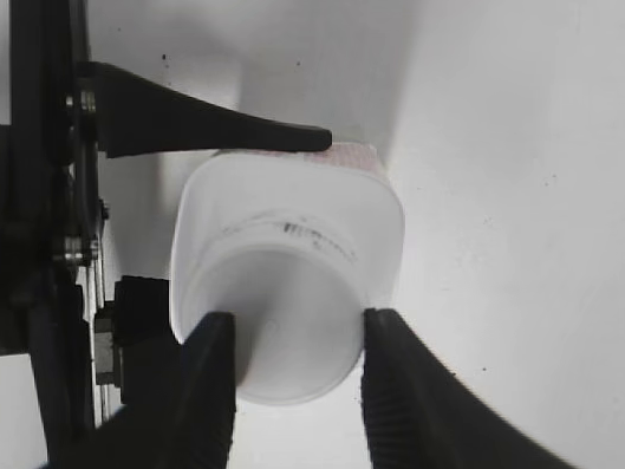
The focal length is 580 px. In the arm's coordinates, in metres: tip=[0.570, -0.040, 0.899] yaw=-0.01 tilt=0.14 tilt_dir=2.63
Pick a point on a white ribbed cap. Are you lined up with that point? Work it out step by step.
White ribbed cap: pixel (294, 347)
Spot straight below the gripper: (300, 352)
Offset right in the picture ≈ -0.001 m
Offset up in the picture ≈ 0.002 m
Picture right, in the arm's axes = (cos(yaw), sin(yaw)) = (cos(-0.01), sin(-0.01)) = (1.000, -0.010)
Picture up, in the arm's axes = (-sin(yaw), cos(yaw)) = (0.010, 1.000)
Move = offset right * picture right + offset up * picture up = -0.001 * (1.000, -0.010) + 0.002 * (0.010, 1.000) = (-0.001, 0.002) m
Goal = tip + move = (0.570, -0.040) + (-0.001, 0.002) = (0.569, -0.038) m
Length of the move = sqrt((-0.001)^2 + 0.002^2) = 0.002 m
Lined up (within 0.02 m)? 0.002 < 0.02, so yes
